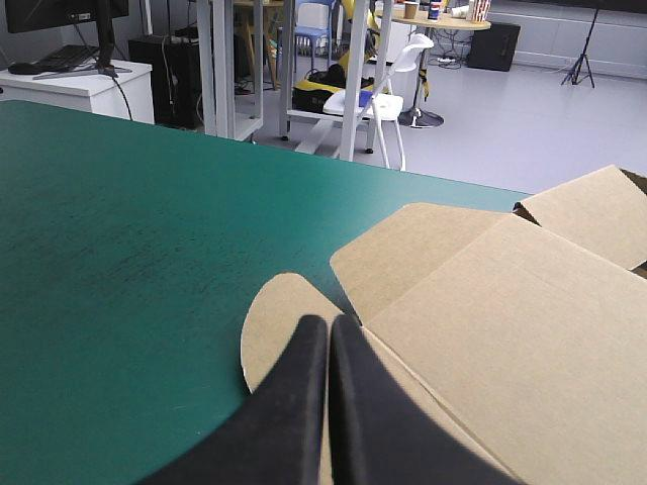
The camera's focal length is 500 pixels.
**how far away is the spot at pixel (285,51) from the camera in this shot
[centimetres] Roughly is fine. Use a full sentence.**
Along the camera's viewing axis, the spot at pixel (285,51) is 289 centimetres out.

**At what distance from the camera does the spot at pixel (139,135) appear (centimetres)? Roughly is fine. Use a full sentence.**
From where the picture was taken, the spot at pixel (139,135) is about 83 centimetres away.

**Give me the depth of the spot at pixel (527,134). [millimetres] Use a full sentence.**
The z-distance from the camera to the spot at pixel (527,134) is 3607 millimetres.

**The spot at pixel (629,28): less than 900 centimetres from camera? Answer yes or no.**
Yes.

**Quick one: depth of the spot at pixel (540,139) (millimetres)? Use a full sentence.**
Measured from the camera, the spot at pixel (540,139) is 3518 millimetres away.

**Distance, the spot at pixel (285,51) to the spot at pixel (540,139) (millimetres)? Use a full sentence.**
The 3D distance between the spot at pixel (285,51) and the spot at pixel (540,139) comes to 1893 millimetres.

